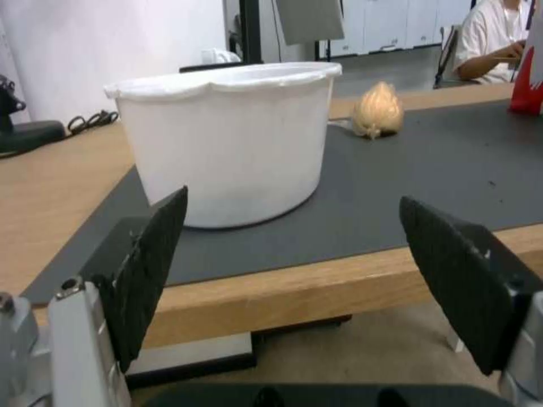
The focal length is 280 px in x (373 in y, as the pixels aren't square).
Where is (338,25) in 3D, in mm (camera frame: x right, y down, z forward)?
(417, -830, 1694)

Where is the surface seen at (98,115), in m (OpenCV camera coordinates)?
(-0.456, -0.176, 0.724)

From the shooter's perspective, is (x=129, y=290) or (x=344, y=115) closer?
(x=129, y=290)

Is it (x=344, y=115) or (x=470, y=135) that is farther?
(x=344, y=115)

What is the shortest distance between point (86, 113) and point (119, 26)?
8.10 inches

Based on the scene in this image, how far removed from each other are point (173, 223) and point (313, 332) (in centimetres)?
118.3

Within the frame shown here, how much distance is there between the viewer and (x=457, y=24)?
114.06 inches

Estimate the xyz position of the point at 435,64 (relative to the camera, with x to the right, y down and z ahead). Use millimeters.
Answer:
(1852, -1185, 3080)

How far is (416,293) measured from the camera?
20.9cm

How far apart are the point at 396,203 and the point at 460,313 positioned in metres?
0.209

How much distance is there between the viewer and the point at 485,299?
8.1 cm

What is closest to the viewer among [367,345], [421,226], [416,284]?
[421,226]

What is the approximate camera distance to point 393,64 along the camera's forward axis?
9.925 feet

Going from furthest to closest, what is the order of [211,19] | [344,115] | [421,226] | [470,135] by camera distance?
[211,19]
[344,115]
[470,135]
[421,226]

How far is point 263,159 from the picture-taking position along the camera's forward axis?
24.5cm

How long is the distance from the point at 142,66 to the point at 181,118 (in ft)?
2.134

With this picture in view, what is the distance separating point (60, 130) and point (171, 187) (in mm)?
547

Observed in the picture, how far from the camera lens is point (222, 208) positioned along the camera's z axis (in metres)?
0.255

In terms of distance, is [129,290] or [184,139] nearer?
[129,290]

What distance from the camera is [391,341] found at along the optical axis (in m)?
1.139

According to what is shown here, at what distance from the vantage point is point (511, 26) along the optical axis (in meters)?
1.840

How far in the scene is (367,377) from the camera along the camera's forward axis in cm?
102.7

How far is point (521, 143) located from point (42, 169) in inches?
29.66
